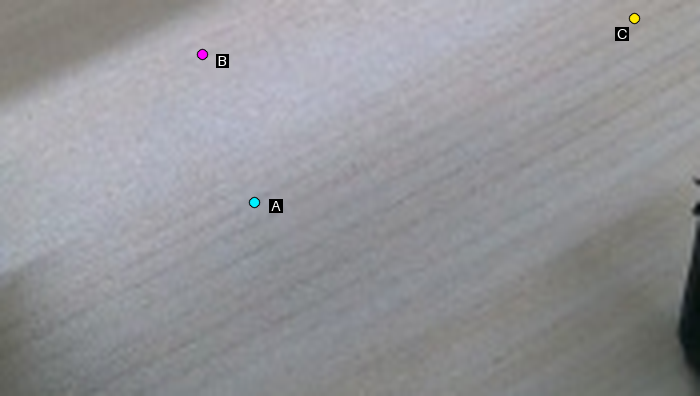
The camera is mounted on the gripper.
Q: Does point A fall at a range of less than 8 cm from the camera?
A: no
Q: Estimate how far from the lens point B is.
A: About 11.8 cm.
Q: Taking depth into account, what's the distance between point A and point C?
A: I get 6.1 cm.
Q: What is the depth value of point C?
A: 12.7 cm or so.
